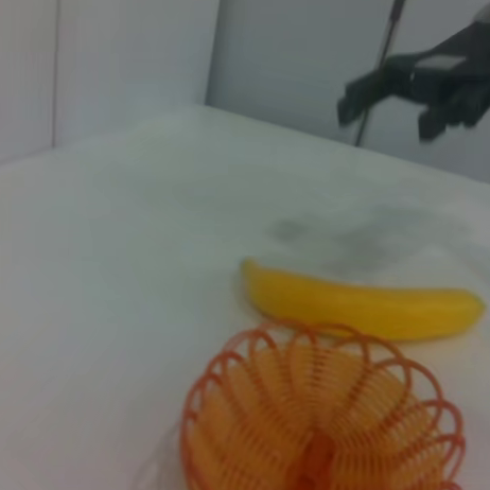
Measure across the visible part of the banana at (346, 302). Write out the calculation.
Physical span ≈ 17.4 cm
Endpoints: (245, 288), (477, 322)
Apparent span = √((477 - 245)² + (322 - 288)²) = 234 px
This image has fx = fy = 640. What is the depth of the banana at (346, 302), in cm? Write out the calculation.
Depth = focal length × physical span / apparent span = 640 × 17.4 / 234 = 47.6 cm
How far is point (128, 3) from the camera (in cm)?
73.0
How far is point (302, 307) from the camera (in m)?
0.452
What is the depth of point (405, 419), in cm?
35.5
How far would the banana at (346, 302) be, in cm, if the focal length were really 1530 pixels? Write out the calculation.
Depth = focal length × physical span / apparent span = 1530 × 17.4 / 234 = 113.8 cm
